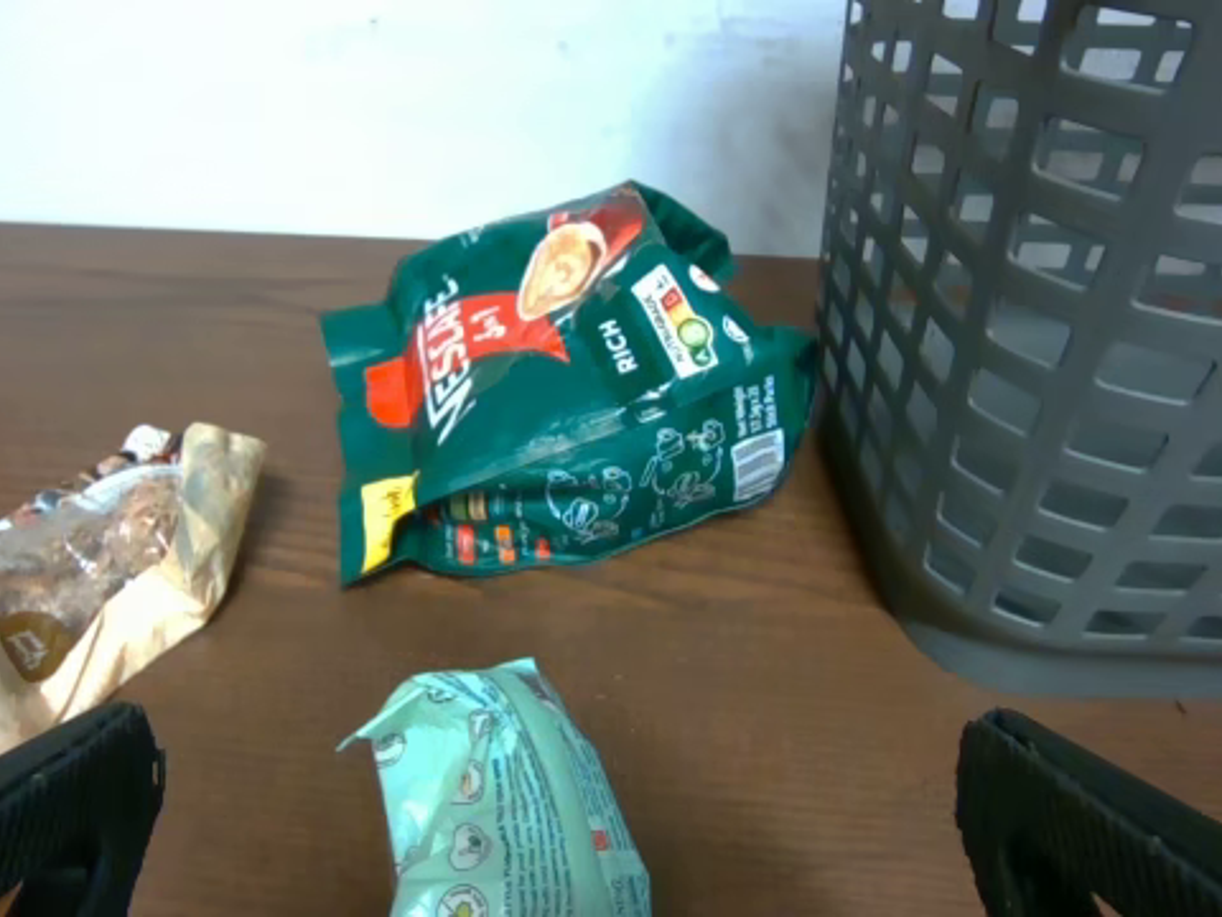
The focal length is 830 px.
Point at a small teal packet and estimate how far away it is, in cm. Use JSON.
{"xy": [512, 844], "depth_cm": 20.1}
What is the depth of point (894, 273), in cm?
29.1
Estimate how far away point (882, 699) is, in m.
0.29
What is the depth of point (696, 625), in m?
0.32
